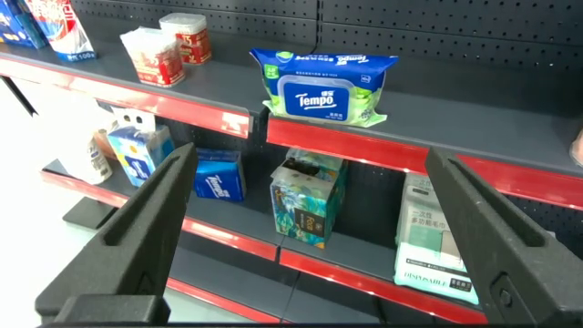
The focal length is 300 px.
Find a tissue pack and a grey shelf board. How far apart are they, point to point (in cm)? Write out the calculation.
Tissue pack: at (219, 179), depth ≈ 77.9 cm
Grey shelf board: at (235, 217), depth ≈ 79.8 cm
Offset in the image plane ≈ 10.8 cm
Depth offset = 79.8 - 77.9 = 1.9 cm
Straight-line distance = √(offset in the image plane² + depth offset²) = √(10.8² + 1.9²) = 11.0 cm
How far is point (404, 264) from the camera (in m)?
0.667
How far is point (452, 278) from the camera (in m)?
0.650
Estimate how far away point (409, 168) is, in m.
0.435
